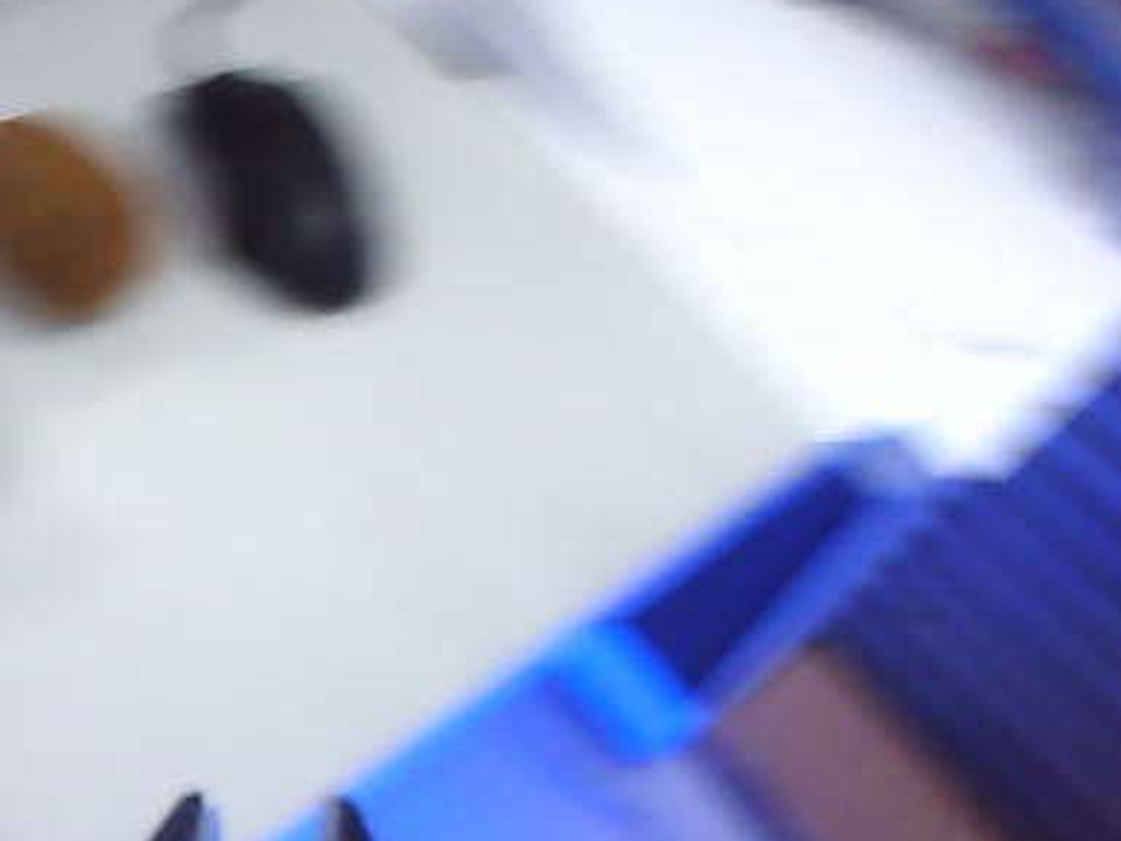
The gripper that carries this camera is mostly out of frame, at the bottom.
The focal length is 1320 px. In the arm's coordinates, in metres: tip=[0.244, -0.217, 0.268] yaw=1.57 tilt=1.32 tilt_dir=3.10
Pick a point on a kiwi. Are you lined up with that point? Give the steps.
Kiwi: pixel (45, 213)
Going straight down, the gripper lands: below the image
Offset right in the image ~ -0.068 m
Offset up in the image ~ 0.269 m
Image right, in the arm's axes = (cos(yaw), sin(yaw)) = (cos(1.57), sin(1.57)) = (0.001, 1.000)
Image up, in the arm's axes = (-sin(yaw), cos(yaw)) = (-1.000, 0.001)
Move = offset right * image right + offset up * image up = -0.068 * (0.001, 1.000) + 0.269 * (-1.000, 0.001) = (-0.269, -0.068) m
New position = tip + move = (0.244, -0.217) + (-0.269, -0.068) = (-0.025, -0.285) m
Length of the move = sqrt((-0.269)**2 + (-0.068)**2) = 0.277 m
Lined up (within 0.02 m)? 0.277 >= 0.02, so no
